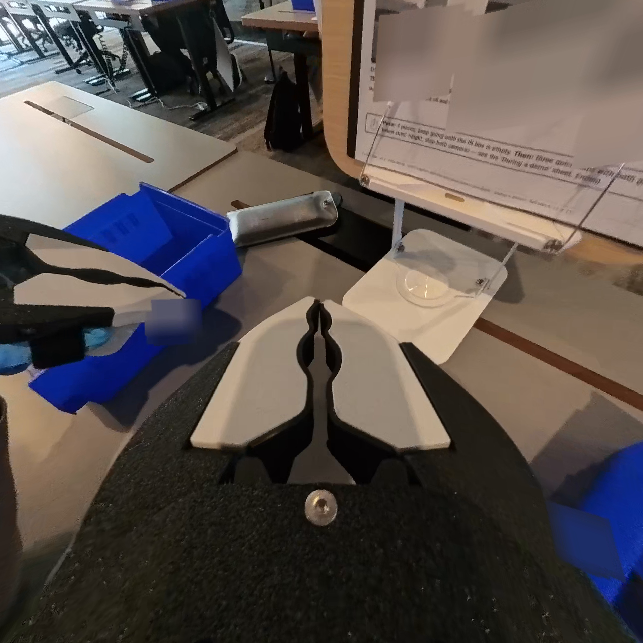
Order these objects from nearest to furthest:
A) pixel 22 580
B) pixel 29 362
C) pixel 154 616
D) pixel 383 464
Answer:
pixel 154 616
pixel 383 464
pixel 29 362
pixel 22 580

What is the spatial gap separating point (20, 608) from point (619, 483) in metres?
0.545

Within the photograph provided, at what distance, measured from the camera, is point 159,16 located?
2412 mm

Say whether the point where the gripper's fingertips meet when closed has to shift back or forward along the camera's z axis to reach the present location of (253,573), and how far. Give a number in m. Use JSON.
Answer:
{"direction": "back", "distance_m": 0.102}

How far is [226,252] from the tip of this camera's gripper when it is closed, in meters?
0.306

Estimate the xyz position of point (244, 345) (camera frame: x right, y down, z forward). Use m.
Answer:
(-0.027, 0.008, 0.094)

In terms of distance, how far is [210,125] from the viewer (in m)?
2.647

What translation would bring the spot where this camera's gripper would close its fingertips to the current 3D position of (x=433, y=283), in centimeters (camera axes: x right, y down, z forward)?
(16.7, -4.6, 25.7)

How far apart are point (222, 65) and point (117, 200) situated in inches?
129.45

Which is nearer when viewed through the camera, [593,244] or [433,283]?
[593,244]

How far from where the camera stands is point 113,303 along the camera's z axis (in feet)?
0.548

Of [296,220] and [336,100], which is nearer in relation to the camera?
[336,100]

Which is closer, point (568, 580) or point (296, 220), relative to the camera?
point (568, 580)

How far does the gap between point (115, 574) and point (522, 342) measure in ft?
1.396

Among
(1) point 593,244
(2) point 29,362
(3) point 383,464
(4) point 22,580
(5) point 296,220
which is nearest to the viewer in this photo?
(3) point 383,464

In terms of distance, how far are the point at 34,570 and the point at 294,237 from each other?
1.687 ft

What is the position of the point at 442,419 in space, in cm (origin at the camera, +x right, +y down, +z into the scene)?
(3.1, 2.5, 6.8)

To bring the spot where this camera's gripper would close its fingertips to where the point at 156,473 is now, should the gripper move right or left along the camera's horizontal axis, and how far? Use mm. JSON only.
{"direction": "left", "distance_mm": 34}

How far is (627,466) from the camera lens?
0.239 metres

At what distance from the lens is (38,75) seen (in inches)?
150.20

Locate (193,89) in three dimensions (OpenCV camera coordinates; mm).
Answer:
(-1477, -2669, 3109)

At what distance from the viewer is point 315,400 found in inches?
13.05

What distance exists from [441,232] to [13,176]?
1.065 m

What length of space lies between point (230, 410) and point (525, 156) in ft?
0.929

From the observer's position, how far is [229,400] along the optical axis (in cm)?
7.4

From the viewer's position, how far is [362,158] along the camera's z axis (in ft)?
1.002

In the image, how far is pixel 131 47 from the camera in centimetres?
283.7
